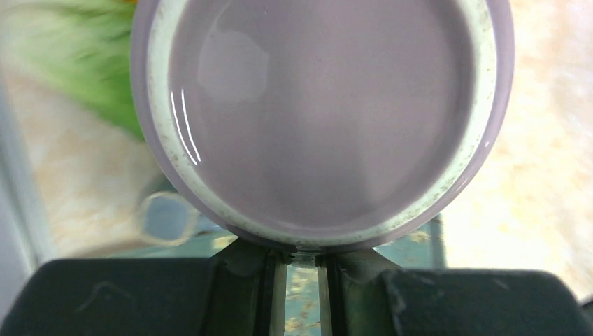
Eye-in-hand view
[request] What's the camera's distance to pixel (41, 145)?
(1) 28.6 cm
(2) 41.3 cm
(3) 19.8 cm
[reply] 1
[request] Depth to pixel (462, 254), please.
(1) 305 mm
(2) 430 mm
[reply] 2
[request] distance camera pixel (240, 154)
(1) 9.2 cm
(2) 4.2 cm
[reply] 1
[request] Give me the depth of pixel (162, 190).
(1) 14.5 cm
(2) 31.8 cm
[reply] 2
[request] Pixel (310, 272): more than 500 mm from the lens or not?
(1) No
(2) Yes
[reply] 1
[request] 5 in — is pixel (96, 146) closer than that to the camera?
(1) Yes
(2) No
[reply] 2
